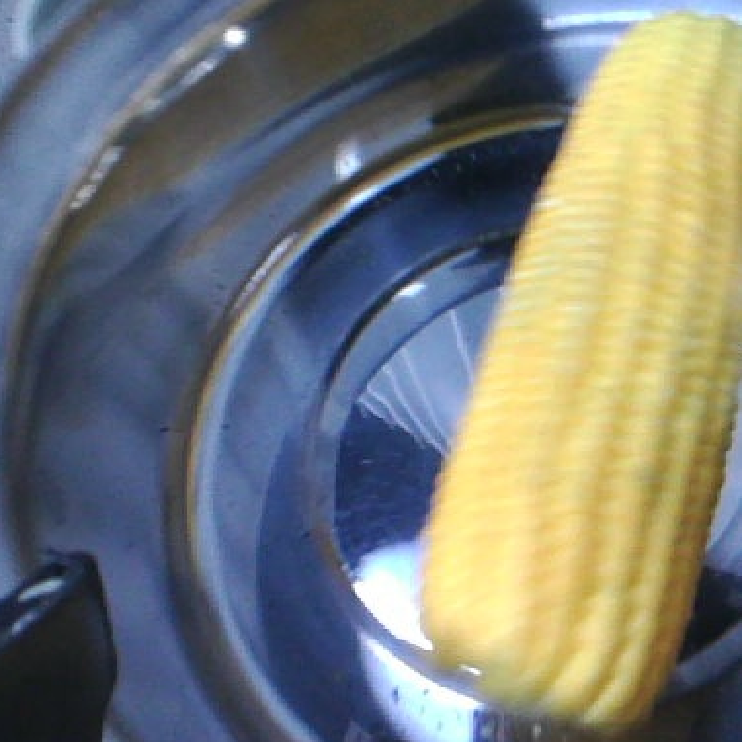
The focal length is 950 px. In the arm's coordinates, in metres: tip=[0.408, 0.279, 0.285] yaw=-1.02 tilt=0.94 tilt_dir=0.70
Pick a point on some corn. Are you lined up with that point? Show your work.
Corn: pixel (584, 471)
Going straight down, the gripper lands at: (488, 686)
Offset right in the picture ~ 0.019 m
Offset up in the picture ~ 0.032 m
Picture right, in the arm's axes = (cos(yaw), sin(yaw)) = (cos(-1.02), sin(-1.02)) = (0.523, -0.852)
Picture up, in the arm's axes = (-sin(yaw), cos(yaw)) = (0.852, 0.523)
Move = offset right * picture right + offset up * picture up = 0.019 * (0.523, -0.852) + 0.032 * (0.852, 0.523) = (0.037, 0.001) m
Goal = tip + move = (0.408, 0.279) + (0.037, 0.001) = (0.445, 0.280) m
Length of the move = sqrt(0.037**2 + 0.001**2) = 0.037 m
Lined up (within 0.02 m)? 0.037 >= 0.02, so no
